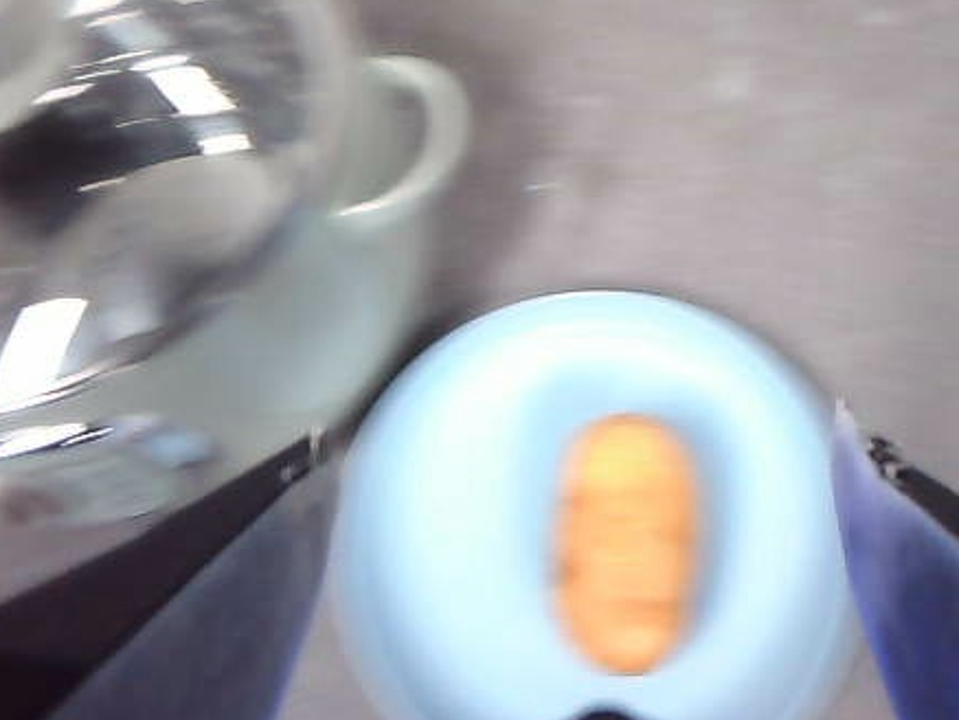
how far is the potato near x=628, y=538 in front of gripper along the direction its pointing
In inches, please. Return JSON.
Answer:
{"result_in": 6.8}
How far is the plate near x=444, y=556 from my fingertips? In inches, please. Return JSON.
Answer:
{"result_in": 11.4}
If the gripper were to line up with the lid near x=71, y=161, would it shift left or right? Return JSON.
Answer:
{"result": "left"}
